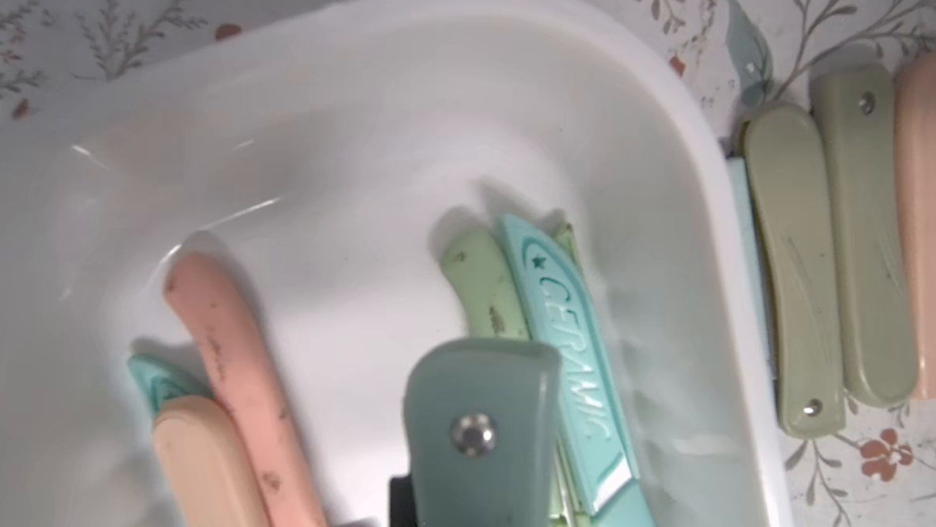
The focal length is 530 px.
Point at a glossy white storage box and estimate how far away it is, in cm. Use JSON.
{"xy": [316, 145], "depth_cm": 14.9}
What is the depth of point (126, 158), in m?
0.105
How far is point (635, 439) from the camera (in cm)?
16.7
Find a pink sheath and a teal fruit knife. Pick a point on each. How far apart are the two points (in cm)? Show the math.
Pink sheath: at (205, 300), depth ≈ 14.7 cm
Teal fruit knife: at (559, 309), depth ≈ 15.2 cm
Gap across the image ≈ 9.9 cm
Depth gap = 15.2 - 14.7 = 0.5 cm
Straight-line distance = sqrt(gap across the image^2 + depth gap^2) = sqrt(9.9^2 + 0.5^2) = 9.9 cm
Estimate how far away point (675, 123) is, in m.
0.094
